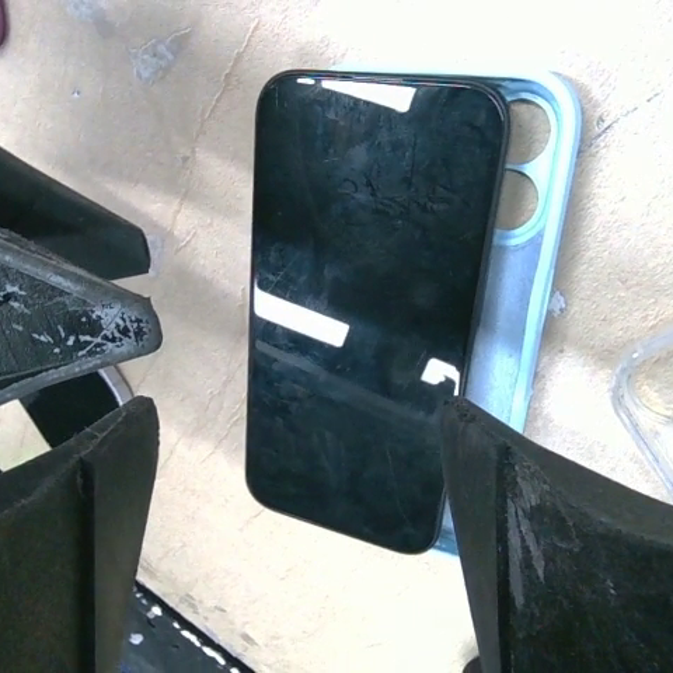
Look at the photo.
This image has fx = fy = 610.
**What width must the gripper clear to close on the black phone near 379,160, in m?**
0.072

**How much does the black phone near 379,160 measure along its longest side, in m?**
0.148

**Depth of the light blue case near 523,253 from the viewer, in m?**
0.169

